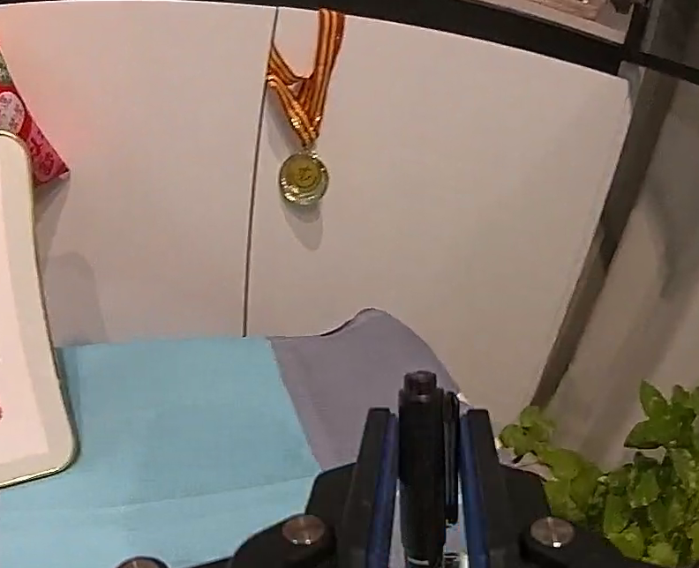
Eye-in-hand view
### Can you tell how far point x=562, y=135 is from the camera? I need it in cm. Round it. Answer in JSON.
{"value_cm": 71}

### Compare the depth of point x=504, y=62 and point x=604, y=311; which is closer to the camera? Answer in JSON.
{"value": "point x=504, y=62"}

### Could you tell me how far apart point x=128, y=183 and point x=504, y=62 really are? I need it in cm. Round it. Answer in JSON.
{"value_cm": 49}

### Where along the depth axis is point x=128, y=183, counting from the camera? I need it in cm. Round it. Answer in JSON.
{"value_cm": 59}

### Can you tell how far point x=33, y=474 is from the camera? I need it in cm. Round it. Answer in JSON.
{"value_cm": 33}

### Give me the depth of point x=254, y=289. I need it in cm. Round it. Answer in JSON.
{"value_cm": 71}

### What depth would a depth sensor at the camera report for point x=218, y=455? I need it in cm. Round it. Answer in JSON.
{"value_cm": 39}

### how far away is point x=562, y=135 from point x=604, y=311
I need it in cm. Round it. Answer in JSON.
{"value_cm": 36}

